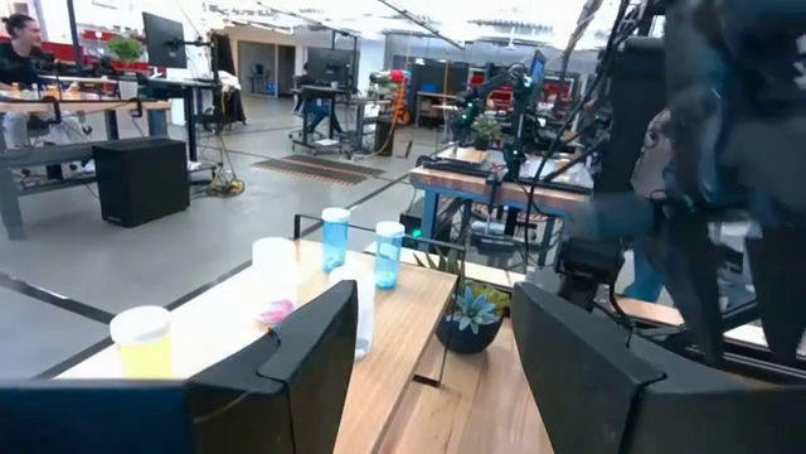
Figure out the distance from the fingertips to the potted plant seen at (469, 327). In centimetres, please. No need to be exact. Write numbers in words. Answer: forty-two centimetres
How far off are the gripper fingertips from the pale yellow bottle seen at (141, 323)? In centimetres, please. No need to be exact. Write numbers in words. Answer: eighteen centimetres
